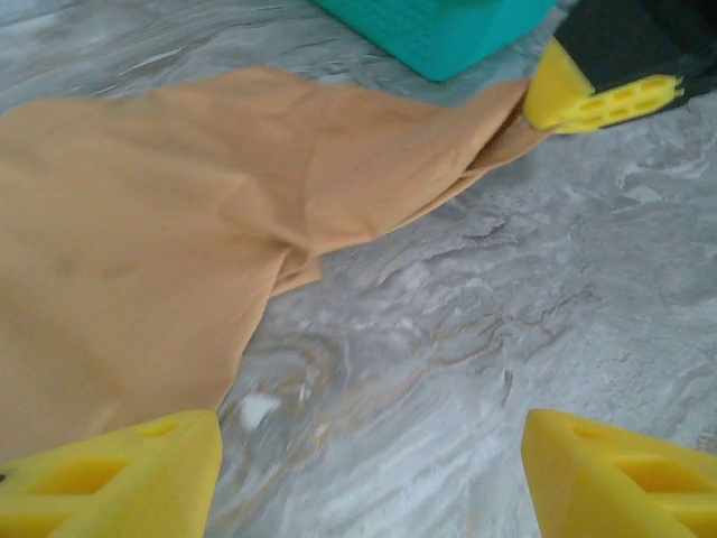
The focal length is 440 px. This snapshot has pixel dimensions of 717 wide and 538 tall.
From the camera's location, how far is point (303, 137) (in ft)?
1.079

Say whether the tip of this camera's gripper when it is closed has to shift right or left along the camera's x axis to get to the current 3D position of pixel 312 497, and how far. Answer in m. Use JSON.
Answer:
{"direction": "left", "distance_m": 0.028}

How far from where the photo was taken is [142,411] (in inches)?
8.56

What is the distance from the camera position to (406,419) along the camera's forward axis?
24.9 centimetres

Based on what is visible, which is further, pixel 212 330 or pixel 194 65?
pixel 194 65

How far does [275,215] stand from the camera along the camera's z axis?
27.5 centimetres

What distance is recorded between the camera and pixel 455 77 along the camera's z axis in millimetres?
434

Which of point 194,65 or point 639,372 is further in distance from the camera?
point 194,65

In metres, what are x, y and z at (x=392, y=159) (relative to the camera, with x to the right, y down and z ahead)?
(0.017, -0.064, 0.256)

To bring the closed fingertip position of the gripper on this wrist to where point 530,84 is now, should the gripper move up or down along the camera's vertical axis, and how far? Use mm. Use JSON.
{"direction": "up", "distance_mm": 127}

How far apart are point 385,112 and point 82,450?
32.8 centimetres

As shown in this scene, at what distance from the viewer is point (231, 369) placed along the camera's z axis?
9.46 inches

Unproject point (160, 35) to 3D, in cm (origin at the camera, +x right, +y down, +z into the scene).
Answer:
(-19.0, -21.9, 40.7)

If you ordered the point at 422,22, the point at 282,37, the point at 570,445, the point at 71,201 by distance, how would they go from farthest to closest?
the point at 282,37 > the point at 422,22 > the point at 71,201 > the point at 570,445

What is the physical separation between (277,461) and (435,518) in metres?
0.086

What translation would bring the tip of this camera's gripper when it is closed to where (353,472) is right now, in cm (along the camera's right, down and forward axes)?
(-0.7, 7.1, 13.7)

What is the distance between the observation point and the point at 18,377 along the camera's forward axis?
0.216 metres

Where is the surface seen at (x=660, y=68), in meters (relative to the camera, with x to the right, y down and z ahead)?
(0.122, -0.083, 0.179)

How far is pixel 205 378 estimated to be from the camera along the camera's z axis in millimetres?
231

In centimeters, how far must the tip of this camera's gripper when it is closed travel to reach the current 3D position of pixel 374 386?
16.7

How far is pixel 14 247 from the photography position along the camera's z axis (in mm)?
251

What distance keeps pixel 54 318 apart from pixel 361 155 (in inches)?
8.58

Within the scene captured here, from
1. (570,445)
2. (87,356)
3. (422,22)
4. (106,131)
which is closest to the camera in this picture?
(570,445)

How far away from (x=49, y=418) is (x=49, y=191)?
0.471 feet

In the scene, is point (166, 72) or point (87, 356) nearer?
point (87, 356)

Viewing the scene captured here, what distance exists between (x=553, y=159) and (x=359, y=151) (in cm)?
18.4

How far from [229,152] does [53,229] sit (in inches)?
4.63
